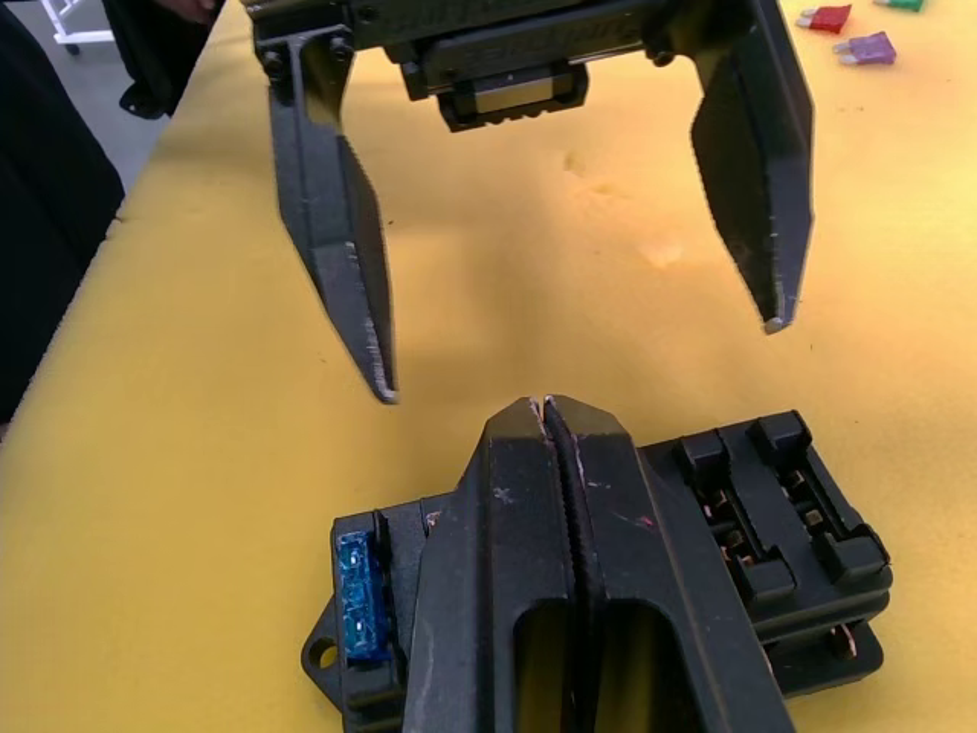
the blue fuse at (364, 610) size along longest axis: 21 millimeters
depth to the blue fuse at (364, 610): 100 millimeters
